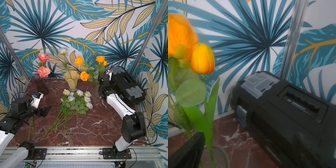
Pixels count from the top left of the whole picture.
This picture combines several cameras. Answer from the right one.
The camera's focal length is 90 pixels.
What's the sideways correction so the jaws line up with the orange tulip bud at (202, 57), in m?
It's 0.069 metres left.
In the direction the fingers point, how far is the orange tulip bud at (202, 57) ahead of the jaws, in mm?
Approx. 79 millimetres.
